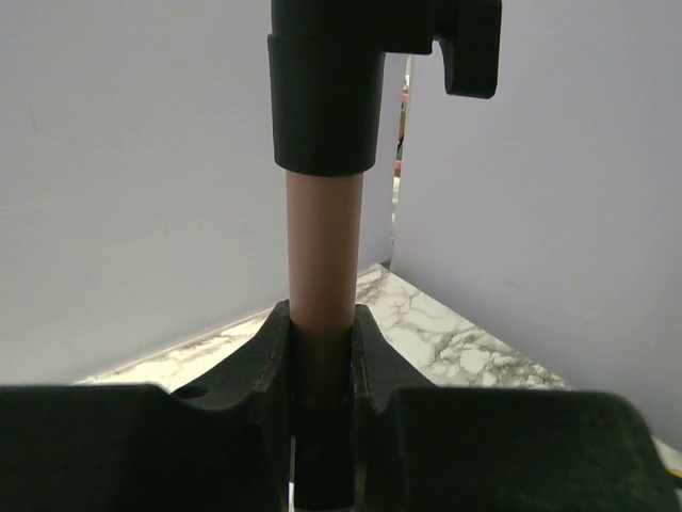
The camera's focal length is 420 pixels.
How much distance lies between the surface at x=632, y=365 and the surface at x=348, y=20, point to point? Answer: 629 mm
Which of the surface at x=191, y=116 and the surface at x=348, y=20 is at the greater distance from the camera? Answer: The surface at x=191, y=116
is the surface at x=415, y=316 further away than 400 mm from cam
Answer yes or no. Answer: Yes
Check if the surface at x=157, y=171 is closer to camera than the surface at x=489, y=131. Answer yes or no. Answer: Yes
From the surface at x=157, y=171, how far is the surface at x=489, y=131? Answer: 467 mm
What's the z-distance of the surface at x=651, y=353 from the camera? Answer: 527 mm
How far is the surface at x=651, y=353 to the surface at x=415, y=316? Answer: 326 mm
